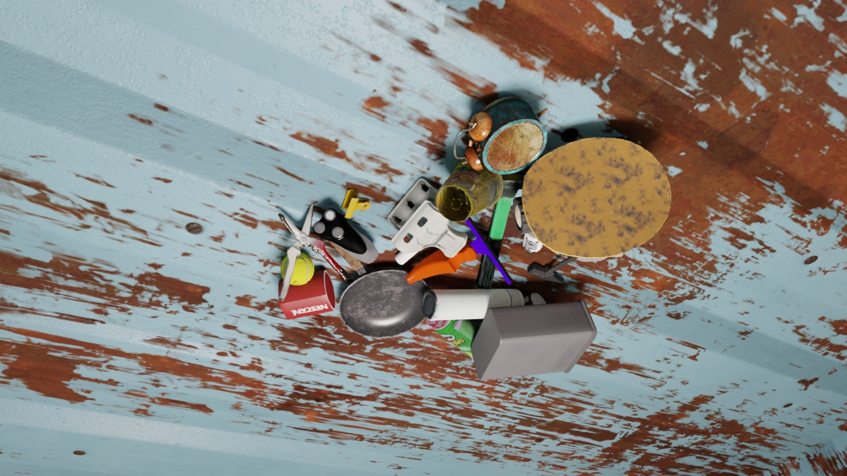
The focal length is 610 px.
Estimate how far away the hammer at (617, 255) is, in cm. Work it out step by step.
Edge pixels: (600, 138), (600, 261)
Actual span across the line of sight ≈ 24.3 cm
Span in pixels = 261 − 138 = 123 px
Distance from the camera = focal length × actual span / span in pixels = 610 × 24.3 / 123 = 120.5 cm
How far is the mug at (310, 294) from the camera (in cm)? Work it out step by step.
Edge pixels: (278, 302), (333, 288)
Actual span across the line of sight ≈ 11.7 cm
Span in pixels = √((333 − 278)² + (302 − 288)²) = 57 px
Distance from the camera = focal length × actual span / span in pixels = 610 × 11.7 / 57 = 125.2 cm
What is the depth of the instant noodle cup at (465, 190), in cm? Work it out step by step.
Edge pixels: (436, 194), (501, 194)
Actual span across the line of sight ≈ 11.3 cm
Span in pixels = 501 − 436 = 65 px
Distance from the camera = focal length × actual span / span in pixels = 610 × 11.3 / 65 = 106.0 cm
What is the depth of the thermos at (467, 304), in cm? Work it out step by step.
Edge pixels: (422, 305), (524, 302)
Actual span across the line of sight ≈ 22.2 cm
Span in pixels = √((524 − 422)² + (305 − 302)²) = 102 px
Distance from the camera = focal length × actual span / span in pixels = 610 × 22.2 / 102 = 132.8 cm
